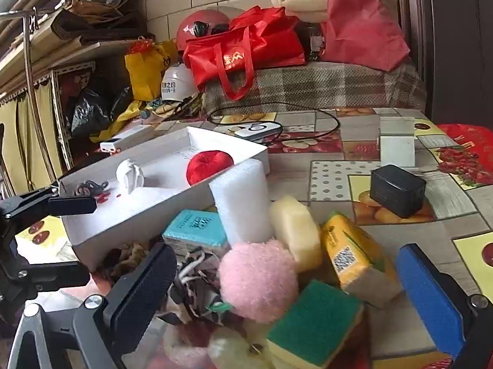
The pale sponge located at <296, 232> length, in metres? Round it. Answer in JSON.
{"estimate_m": 0.06}
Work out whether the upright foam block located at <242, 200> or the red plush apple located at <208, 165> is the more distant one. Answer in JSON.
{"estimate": "red plush apple"}
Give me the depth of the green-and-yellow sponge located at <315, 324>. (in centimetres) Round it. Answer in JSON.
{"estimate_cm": 15}
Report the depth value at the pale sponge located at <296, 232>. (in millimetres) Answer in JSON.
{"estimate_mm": 199}
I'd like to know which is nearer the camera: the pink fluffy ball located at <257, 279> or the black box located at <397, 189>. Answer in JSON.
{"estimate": "pink fluffy ball"}
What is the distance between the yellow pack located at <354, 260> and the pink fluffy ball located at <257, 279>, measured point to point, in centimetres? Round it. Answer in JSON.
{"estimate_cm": 7}
